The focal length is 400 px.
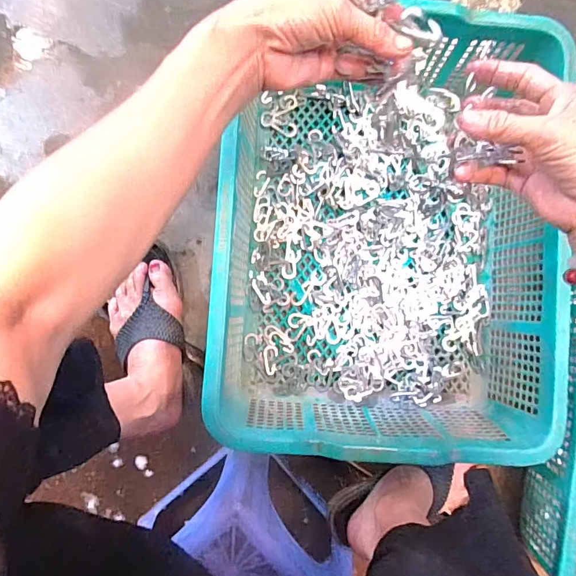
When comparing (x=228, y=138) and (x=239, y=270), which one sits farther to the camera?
(x=239, y=270)

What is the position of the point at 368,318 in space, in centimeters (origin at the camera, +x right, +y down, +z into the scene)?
(10.5, 4.0, 52.5)

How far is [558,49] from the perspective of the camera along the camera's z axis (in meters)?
0.429

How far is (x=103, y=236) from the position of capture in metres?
0.220

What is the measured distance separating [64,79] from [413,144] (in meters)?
0.478

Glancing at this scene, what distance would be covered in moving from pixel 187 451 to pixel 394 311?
0.420 metres

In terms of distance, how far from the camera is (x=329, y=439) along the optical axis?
41.6 cm

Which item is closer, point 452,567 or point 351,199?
point 452,567

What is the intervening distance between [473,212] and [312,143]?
0.770 ft

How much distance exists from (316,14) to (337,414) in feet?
1.331

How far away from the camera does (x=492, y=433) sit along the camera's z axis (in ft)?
1.498

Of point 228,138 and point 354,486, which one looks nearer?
point 228,138

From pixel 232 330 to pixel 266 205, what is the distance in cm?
17.2

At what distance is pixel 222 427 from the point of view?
1.332 ft

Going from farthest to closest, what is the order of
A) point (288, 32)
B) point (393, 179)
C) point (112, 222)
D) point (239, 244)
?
point (393, 179) > point (239, 244) > point (288, 32) > point (112, 222)

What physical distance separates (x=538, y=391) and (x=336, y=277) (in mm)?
262

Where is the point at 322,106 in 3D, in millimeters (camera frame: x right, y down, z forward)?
(47, -245, 545)

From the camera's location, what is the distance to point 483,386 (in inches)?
20.71

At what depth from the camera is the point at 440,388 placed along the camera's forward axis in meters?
0.529

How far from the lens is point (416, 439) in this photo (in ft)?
1.424

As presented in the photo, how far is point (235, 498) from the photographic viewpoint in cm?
48.4

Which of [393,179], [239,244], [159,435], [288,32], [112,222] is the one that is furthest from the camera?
[159,435]

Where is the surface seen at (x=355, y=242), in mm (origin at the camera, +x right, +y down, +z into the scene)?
(88, -60, 526)
